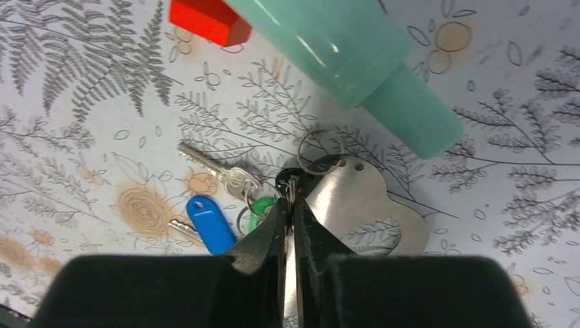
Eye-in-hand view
Q1. Please report the offset of the blue tag from the fingertips as a signed x, y, z triple in m along the camera axes x forward, y left, z up.
A1. [0.037, 0.054, -0.013]

